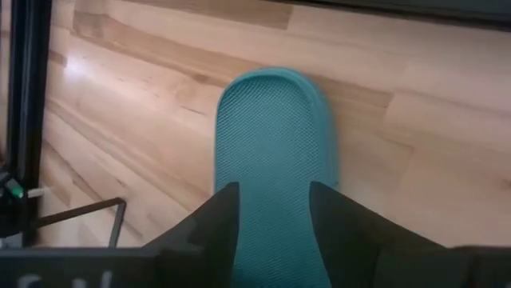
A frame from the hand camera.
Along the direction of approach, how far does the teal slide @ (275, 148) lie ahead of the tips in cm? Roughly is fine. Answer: 5 centimeters.
